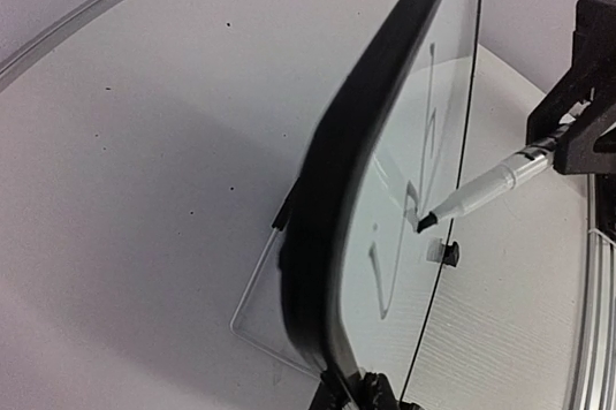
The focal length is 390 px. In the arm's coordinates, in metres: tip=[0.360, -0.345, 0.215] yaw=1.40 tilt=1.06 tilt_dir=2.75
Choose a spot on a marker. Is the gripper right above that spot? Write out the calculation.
Marker: pixel (519, 167)
Where the gripper would land: (255, 400)
Error right in the picture ≈ 0.040 m
Error up in the picture ≈ 0.061 m
Picture right, in the arm's axes = (cos(yaw), sin(yaw)) = (cos(1.40), sin(1.40)) = (0.170, 0.985)
Picture up, in the arm's axes = (-sin(yaw), cos(yaw)) = (-0.985, 0.170)
Move = error right × picture right + error up × picture up = 0.040 × (0.170, 0.985) + 0.061 × (-0.985, 0.170) = (-0.053, 0.050) m
New position = tip + move = (0.360, -0.345) + (-0.053, 0.050) = (0.307, -0.295) m
Distance to move = √((-0.053)² + 0.050²) = 0.073 m
Lined up (within 0.02 m)? 0.073 ≥ 0.02, so no
